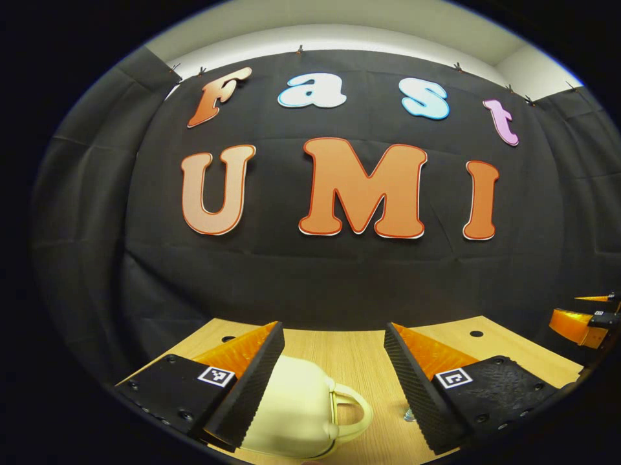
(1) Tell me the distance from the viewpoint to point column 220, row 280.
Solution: 698 mm
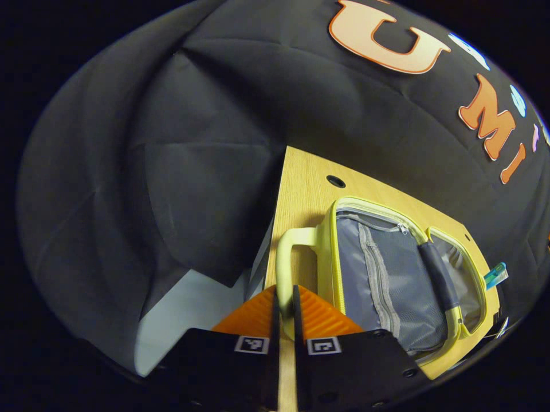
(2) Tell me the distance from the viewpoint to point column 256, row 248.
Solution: 869 mm
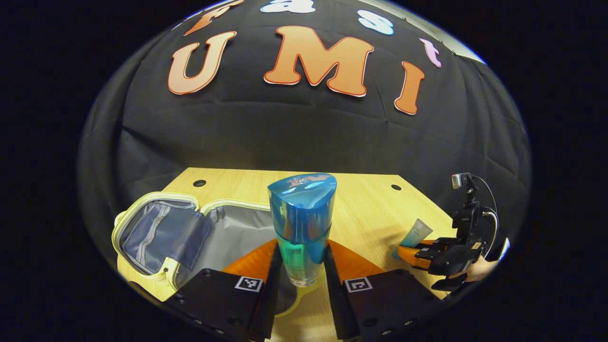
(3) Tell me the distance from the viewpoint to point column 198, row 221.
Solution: 265 mm
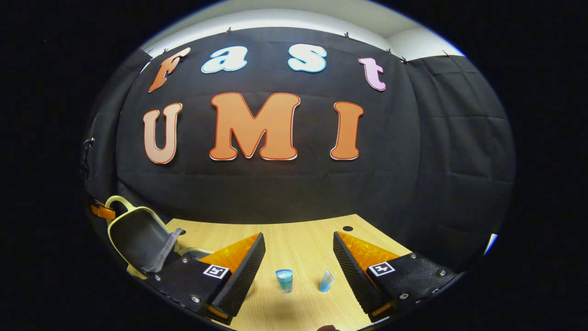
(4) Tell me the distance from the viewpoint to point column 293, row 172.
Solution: 654 mm
